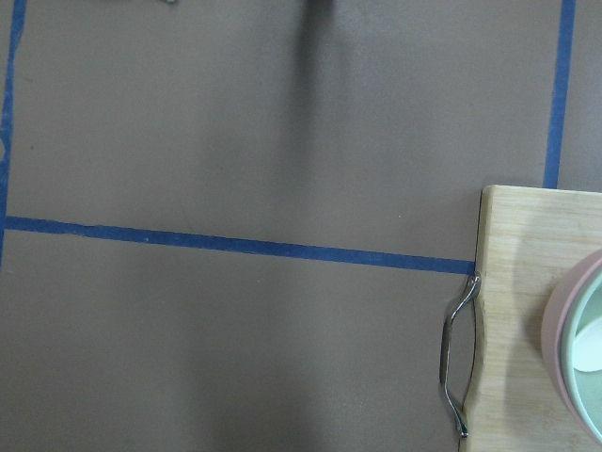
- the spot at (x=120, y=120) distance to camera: 32.1 cm
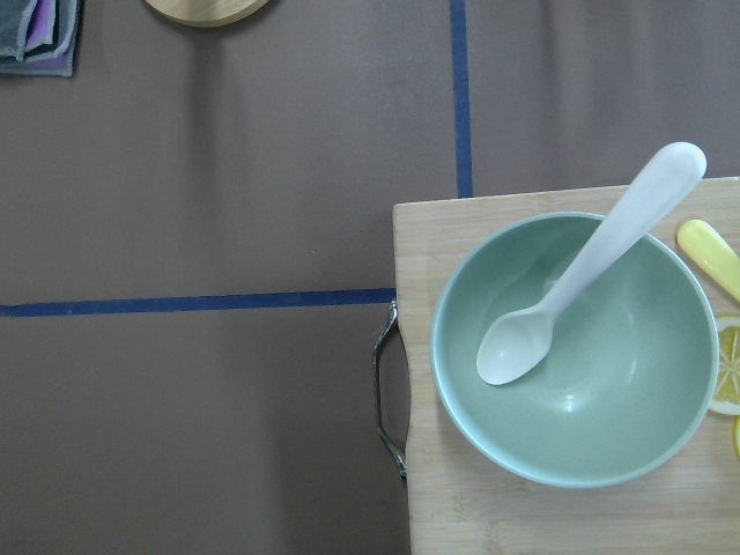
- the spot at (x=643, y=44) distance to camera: 34.9 cm
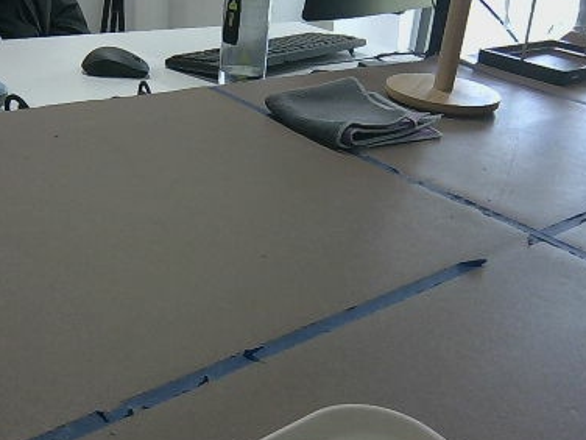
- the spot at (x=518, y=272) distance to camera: 46.8 cm
